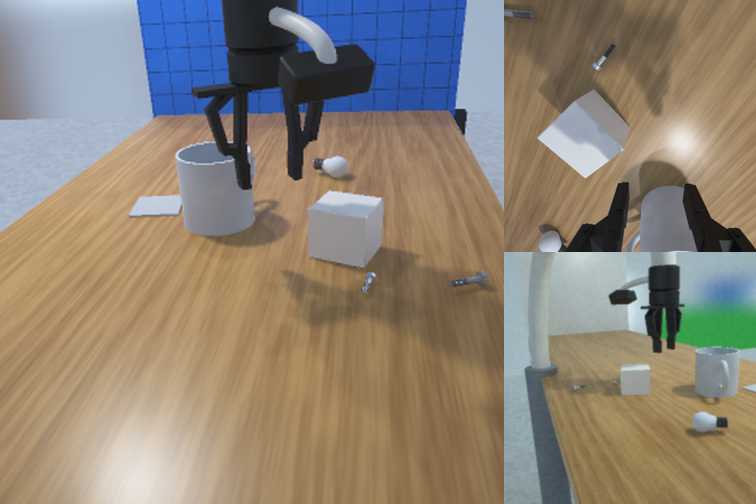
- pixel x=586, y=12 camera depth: 16 centimetres
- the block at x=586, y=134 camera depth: 15 centimetres
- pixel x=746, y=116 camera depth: 18 centimetres
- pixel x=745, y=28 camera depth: 15 centimetres
